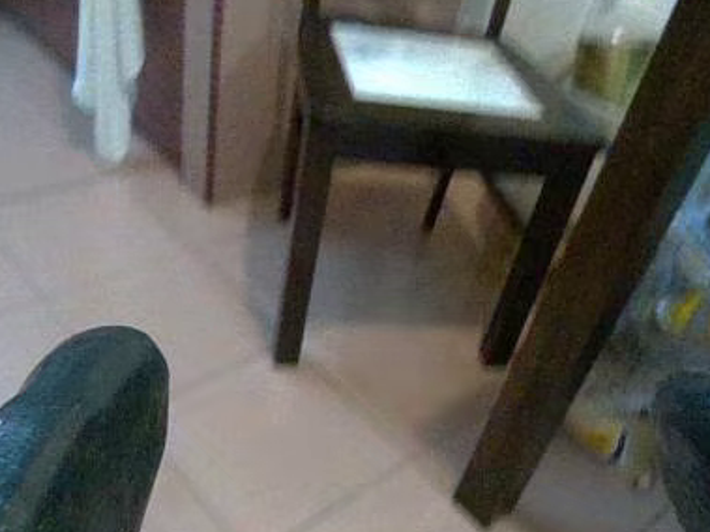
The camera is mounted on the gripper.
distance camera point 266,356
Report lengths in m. 1.135 m
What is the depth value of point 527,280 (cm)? 110.9 cm
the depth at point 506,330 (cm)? 117.1 cm
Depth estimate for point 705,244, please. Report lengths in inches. 39.4 in
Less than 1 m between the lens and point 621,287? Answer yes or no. Yes
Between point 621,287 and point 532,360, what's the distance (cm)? 13.2 cm
